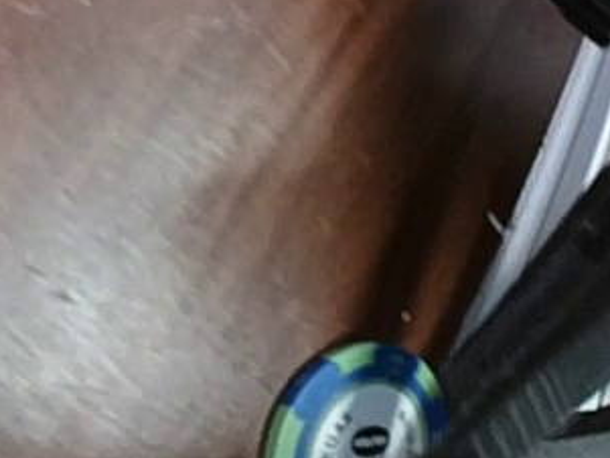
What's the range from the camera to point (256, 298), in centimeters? 10.1 cm
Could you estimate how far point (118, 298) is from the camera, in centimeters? 8.8 cm
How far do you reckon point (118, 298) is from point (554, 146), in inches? 4.4 in
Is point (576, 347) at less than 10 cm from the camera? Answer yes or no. yes
